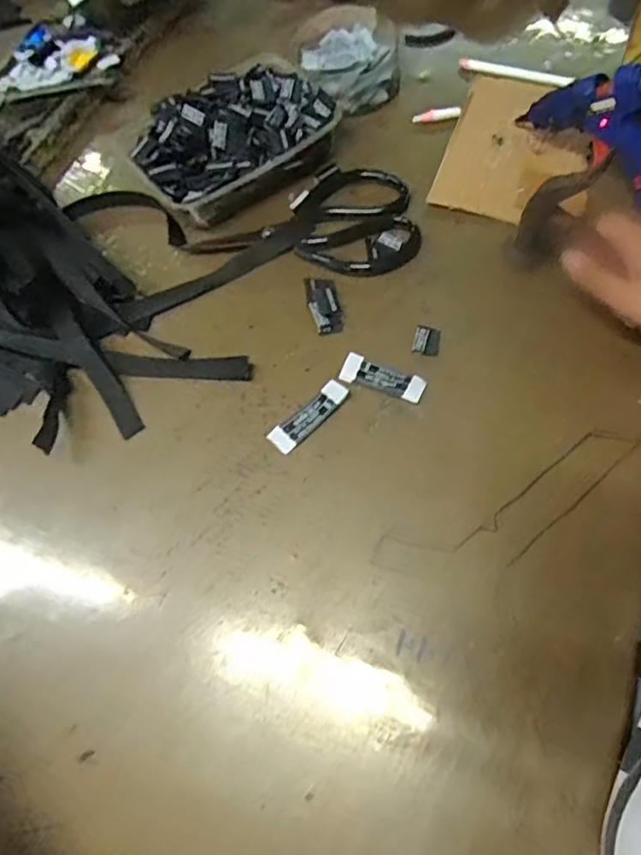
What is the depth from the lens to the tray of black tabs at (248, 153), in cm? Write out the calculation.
Edges: (149, 184), (320, 89)
Actual span across the view ≈ 16.6 cm
Span in pixels = √((320 - 149)² + (184 - 89)²) = 196 px
Focal length ≈ 580 px
Depth = focal length · actual span / span in pixels = 580 · 16.6 / 196 = 49.1 cm
